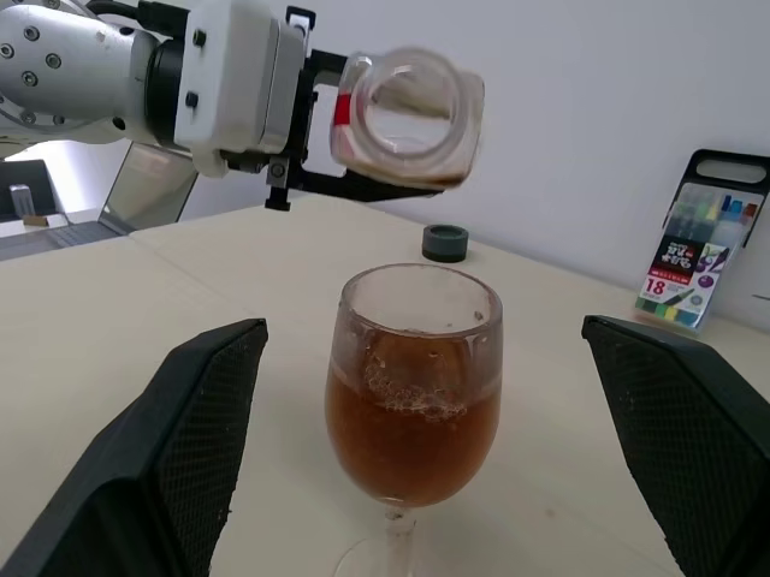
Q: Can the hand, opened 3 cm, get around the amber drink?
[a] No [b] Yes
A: a
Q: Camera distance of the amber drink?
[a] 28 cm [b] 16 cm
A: b
